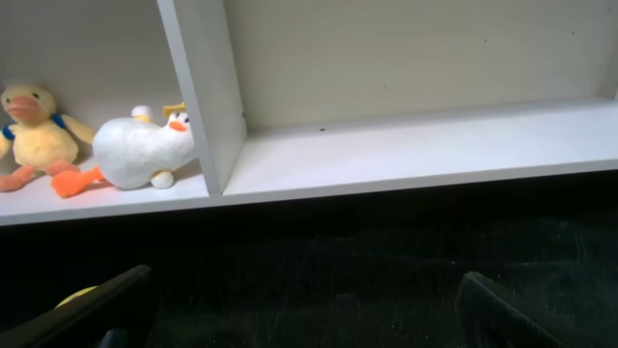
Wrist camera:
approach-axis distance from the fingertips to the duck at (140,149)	21.6 centimeters
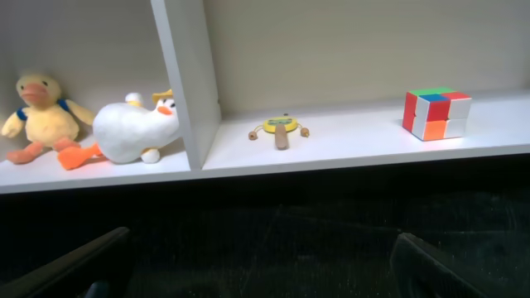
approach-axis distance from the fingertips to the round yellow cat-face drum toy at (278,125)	27.9 centimeters
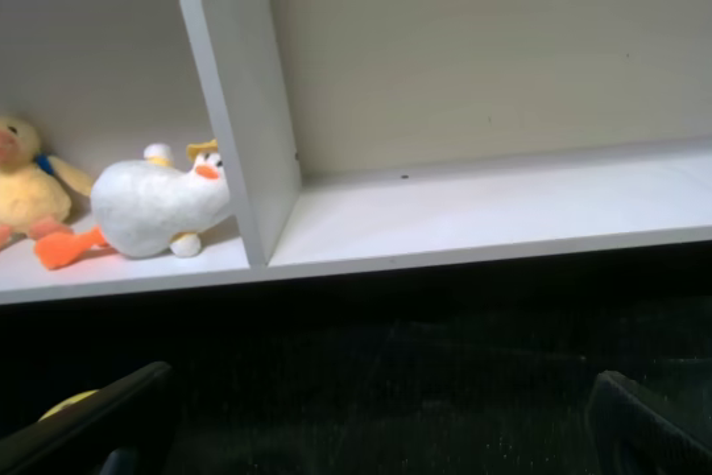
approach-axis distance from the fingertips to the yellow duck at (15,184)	27.8 centimeters
